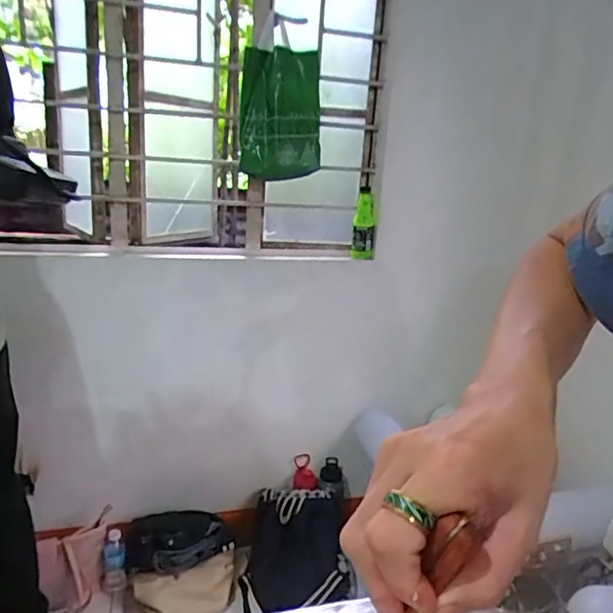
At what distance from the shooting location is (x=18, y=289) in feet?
4.34

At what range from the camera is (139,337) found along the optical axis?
1453 mm

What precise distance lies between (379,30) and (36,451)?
4.619ft

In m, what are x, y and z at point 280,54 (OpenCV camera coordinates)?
(-0.063, -0.619, 1.302)

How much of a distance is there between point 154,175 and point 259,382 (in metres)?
0.67

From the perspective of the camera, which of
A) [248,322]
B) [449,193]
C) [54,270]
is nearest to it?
[54,270]

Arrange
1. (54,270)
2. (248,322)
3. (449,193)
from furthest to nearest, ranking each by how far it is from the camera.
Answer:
1. (449,193)
2. (248,322)
3. (54,270)

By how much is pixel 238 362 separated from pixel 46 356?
50.6 cm

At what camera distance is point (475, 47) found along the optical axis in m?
1.45

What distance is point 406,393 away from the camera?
1766mm

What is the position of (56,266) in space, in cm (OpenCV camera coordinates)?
(-63.2, -10.1, 134.2)

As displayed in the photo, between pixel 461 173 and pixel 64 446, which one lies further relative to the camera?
pixel 461 173

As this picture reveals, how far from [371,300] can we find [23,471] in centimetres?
108.1

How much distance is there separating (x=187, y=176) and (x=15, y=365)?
0.67m

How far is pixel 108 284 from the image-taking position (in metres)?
1.39

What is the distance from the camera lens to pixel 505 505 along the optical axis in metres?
0.23

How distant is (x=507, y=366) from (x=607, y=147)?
1643 mm

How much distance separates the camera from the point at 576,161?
1648 mm

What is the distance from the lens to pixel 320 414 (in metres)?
1.68

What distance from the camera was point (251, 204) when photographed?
4.827 feet

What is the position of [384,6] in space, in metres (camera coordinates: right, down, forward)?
(0.192, -0.745, 1.318)

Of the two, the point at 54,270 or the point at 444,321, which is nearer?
the point at 54,270

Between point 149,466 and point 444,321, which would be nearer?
point 149,466
